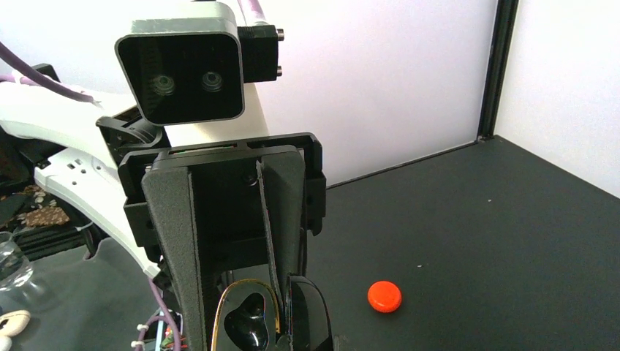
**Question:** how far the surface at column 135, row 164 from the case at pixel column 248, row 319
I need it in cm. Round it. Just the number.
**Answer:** 9

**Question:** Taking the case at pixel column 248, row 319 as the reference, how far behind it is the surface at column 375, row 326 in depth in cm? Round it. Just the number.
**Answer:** 34

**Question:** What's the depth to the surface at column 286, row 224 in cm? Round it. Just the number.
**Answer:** 13

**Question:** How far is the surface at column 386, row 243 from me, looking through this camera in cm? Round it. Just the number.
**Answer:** 58

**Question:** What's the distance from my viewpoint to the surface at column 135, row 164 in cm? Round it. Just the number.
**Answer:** 15

